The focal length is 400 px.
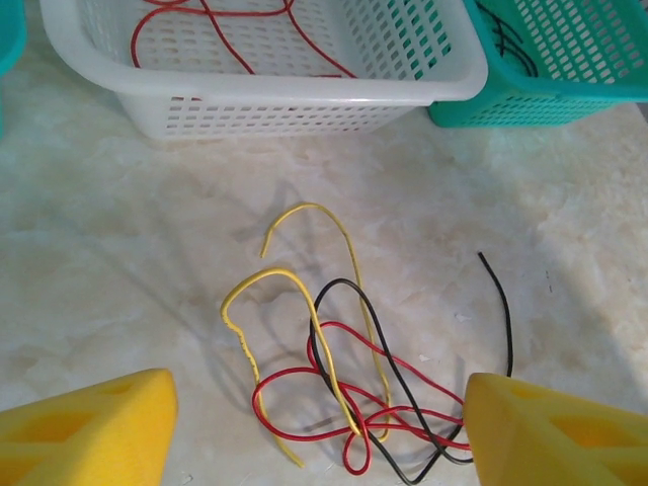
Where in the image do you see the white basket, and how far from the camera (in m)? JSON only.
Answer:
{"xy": [253, 89], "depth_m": 0.198}

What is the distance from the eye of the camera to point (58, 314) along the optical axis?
227 mm

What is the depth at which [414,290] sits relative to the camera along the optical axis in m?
0.319

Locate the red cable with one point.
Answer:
(273,377)

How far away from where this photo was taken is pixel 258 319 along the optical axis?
266mm

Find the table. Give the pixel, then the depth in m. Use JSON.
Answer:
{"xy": [122, 253], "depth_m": 0.250}

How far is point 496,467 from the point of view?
0.079 metres

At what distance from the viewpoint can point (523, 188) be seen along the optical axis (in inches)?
16.09

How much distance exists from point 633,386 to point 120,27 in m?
0.533

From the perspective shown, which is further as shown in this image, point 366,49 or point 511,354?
point 366,49

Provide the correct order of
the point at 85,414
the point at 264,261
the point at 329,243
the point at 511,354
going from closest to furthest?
the point at 85,414 → the point at 264,261 → the point at 329,243 → the point at 511,354

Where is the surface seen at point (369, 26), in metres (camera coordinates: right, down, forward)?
(0.046, -0.194, 0.350)

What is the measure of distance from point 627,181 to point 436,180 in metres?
0.292

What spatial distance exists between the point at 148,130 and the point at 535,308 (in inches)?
13.75

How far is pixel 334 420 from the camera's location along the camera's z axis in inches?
10.31

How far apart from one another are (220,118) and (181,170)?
0.054m

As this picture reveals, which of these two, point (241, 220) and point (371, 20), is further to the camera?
point (371, 20)

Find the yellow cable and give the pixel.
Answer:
[314, 206]

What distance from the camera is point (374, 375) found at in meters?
0.282

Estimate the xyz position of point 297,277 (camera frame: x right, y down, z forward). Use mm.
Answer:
(-14, 21, 269)

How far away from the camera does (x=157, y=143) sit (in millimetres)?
283
